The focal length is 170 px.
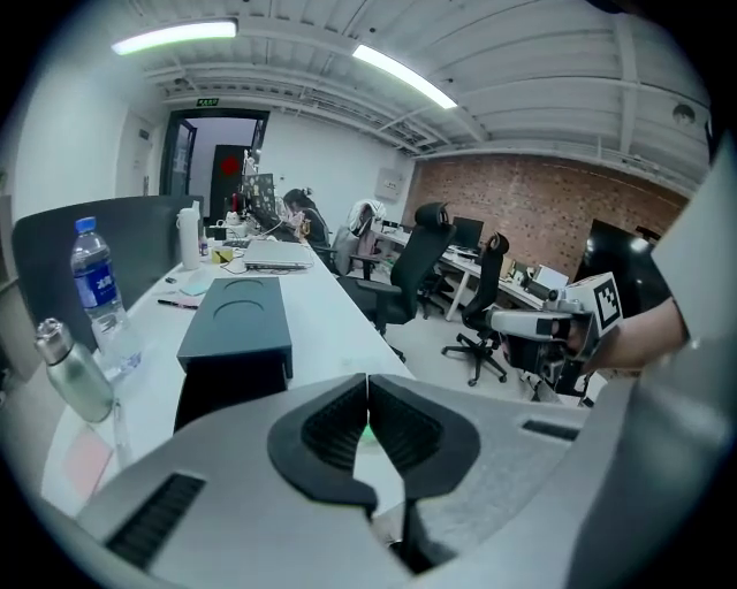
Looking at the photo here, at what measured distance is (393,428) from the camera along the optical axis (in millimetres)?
76

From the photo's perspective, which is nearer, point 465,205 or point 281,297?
point 281,297

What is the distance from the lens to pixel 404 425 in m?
0.068

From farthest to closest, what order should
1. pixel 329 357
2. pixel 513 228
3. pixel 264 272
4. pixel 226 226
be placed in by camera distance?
pixel 513 228 → pixel 226 226 → pixel 264 272 → pixel 329 357

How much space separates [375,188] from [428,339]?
10.963 feet

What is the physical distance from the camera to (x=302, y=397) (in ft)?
0.222

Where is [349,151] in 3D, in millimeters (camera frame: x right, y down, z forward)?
(-387, -2834, 2883)

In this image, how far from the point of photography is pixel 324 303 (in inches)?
18.21

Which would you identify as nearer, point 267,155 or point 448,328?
point 448,328

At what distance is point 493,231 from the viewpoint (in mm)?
2270

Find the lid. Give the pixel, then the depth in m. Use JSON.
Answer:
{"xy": [238, 316], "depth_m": 0.232}

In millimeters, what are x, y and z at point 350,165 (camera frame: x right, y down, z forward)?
(-369, -2591, 3031)

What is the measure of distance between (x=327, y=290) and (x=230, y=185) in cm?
366.1

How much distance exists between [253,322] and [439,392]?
26.1cm

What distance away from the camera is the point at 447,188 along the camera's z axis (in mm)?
2924

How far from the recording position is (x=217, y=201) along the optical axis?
241.8cm

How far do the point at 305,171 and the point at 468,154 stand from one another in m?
3.040

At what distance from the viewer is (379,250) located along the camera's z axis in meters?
3.707
